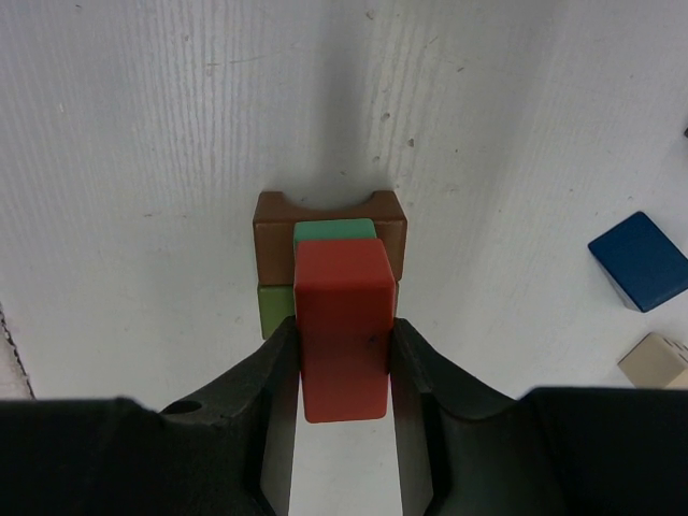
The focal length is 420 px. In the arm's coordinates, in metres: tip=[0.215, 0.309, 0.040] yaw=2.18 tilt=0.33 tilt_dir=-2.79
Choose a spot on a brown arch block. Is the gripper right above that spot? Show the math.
Brown arch block: at (275, 215)
Spot straight below the gripper: (348, 315)
Offset right in the image ≈ -0.025 m
Offset up in the image ≈ 0.025 m
Image right, in the arm's axes = (cos(yaw), sin(yaw)) = (cos(2.18), sin(2.18)) = (-0.572, 0.820)
Image up, in the arm's axes = (-sin(yaw), cos(yaw)) = (-0.820, -0.572)
Move = offset right × image right + offset up × image up = -0.025 × (-0.572, 0.820) + 0.025 × (-0.820, -0.572) = (-0.006, -0.035) m
Target = tip + move = (0.215, 0.309) + (-0.006, -0.035) = (0.209, 0.274) m
Distance to move = √((-0.006)² + (-0.035)²) = 0.036 m
Lined up (within 0.02 m)? 0.036 ≥ 0.02, so no
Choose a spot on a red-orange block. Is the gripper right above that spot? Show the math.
Red-orange block: at (345, 295)
Spot straight below the gripper: (348, 315)
Offset right in the image ≈ -0.002 m
Offset up in the image ≈ 0.020 m
Image right, in the arm's axes = (cos(yaw), sin(yaw)) = (cos(2.18), sin(2.18)) = (-0.572, 0.820)
Image up, in the arm's axes = (-sin(yaw), cos(yaw)) = (-0.820, -0.572)
Move = offset right × image right + offset up × image up = -0.002 × (-0.572, 0.820) + 0.020 × (-0.820, -0.572) = (-0.015, -0.013) m
Target = tip + move = (0.215, 0.309) + (-0.015, -0.013) = (0.200, 0.296) m
Distance to move = √((-0.015)² + (-0.013)²) = 0.01985 m
Lined up (within 0.02 m)? 0.01985 < 0.02, so yes
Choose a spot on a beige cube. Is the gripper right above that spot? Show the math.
Beige cube: at (656, 364)
Spot straight below the gripper: (348, 315)
Offset right in the image ≈ 0.180 m
Offset up in the image ≈ -0.081 m
Image right, in the arm's axes = (cos(yaw), sin(yaw)) = (cos(2.18), sin(2.18)) = (-0.572, 0.820)
Image up, in the arm's axes = (-sin(yaw), cos(yaw)) = (-0.820, -0.572)
Move = offset right × image right + offset up × image up = 0.180 × (-0.572, 0.820) + (-0.081) × (-0.820, -0.572) = (-0.037, 0.194) m
Target = tip + move = (0.215, 0.309) + (-0.037, 0.194) = (0.178, 0.503) m
Distance to move = √((-0.037)² + 0.194²) = 0.197 m
Lined up (within 0.02 m)? 0.197 ≥ 0.02, so no
